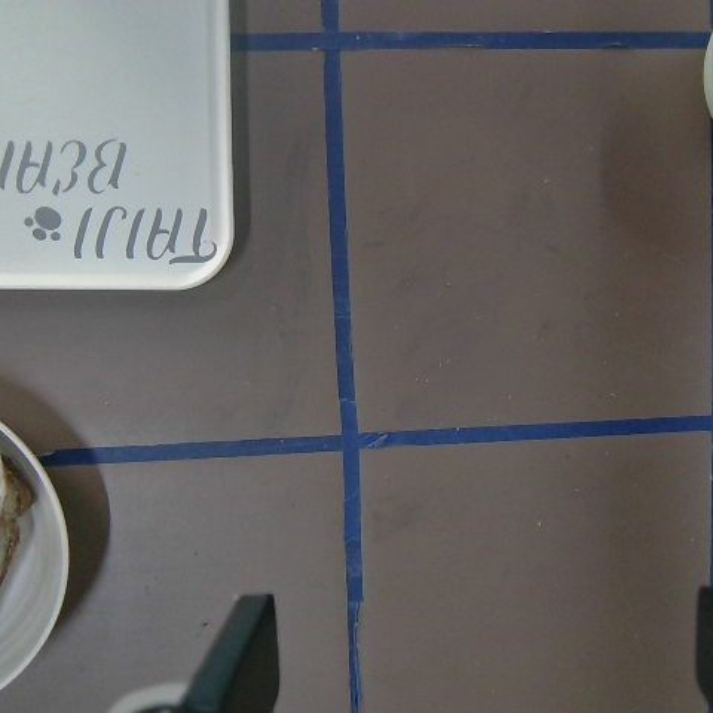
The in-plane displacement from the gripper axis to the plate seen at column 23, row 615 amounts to 10.1 inches left and 4.9 inches down.
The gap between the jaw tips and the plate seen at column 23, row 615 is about 14.7 inches.
